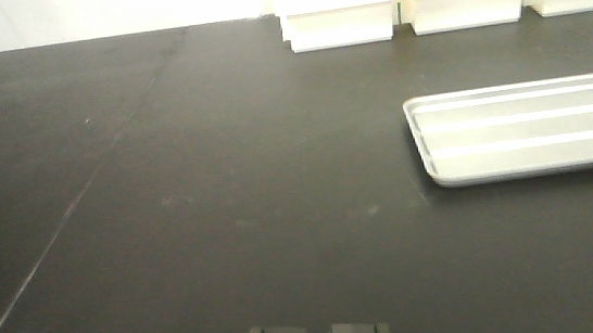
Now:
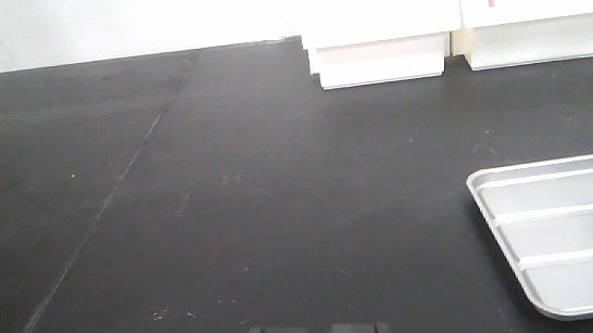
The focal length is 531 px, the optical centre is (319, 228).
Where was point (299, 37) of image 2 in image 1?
[273, 15]
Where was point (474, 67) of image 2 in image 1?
[417, 32]
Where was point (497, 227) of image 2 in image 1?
[420, 136]
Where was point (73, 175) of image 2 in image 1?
[87, 120]
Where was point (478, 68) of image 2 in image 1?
[421, 33]
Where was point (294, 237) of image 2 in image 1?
[268, 151]
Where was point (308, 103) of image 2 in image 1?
[281, 63]
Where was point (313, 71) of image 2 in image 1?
[285, 38]
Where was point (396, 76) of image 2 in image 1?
[355, 40]
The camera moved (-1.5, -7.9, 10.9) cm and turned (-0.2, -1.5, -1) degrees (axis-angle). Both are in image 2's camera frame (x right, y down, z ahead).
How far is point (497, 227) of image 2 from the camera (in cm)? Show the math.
In image 1: (420, 136)
Lens distortion: small
With the camera's turn undone = (420, 136) rotated by (0.2, 1.5, 1) degrees = (436, 135)
Shift in y = 135 - 227 = -92 px
Pixels from centre = 135 - 228 = -93 px
Depth = (focal length * move down - pixels from centre * move ahead) / shift = (531 * (-7.9) - (-93) * 10.9) / (-92) = (-4194.9 - (-1013.7)) / (-92) = -3181.2 / (-92) = 34.6 cm
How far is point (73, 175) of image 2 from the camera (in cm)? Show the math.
In image 1: (87, 120)
Lens distortion: small
With the camera's turn undone = (87, 120) rotated by (0.2, 1.5, 1) degrees = (105, 115)
Shift in y = 115 - 175 = -60 px
Pixels from centre = 115 - 228 = -113 px
Depth = (focal length * move down - pixels from centre * move ahead) / shift = (531 * (-7.9) - (-113) * 10.9) / (-60) = (-4194.9 - (-1231.7)) / (-60) = -2963.2 / (-60) = 49.4 cm
